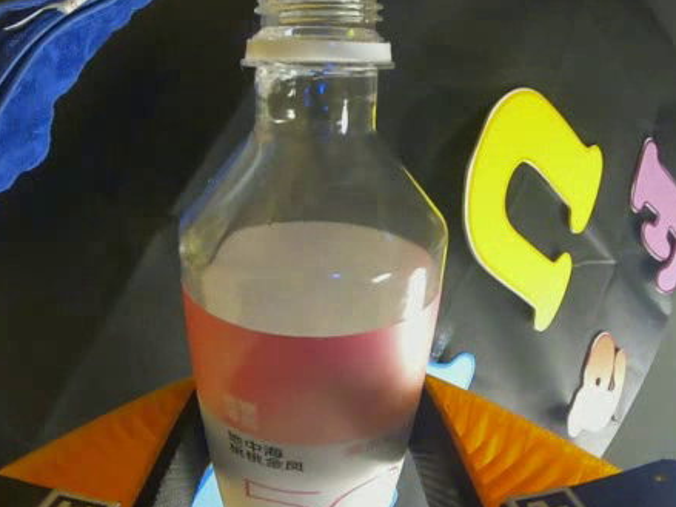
Q1. The point at <576, 8> is how far from the camera in m? Just the number.
A1. 0.59

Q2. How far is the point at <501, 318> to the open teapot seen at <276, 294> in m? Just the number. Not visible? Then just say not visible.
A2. not visible

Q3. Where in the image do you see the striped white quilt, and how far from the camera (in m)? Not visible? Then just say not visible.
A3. not visible

Q4. depth of the point at <615, 174>
I need it in m. Just the number.
A4. 0.75

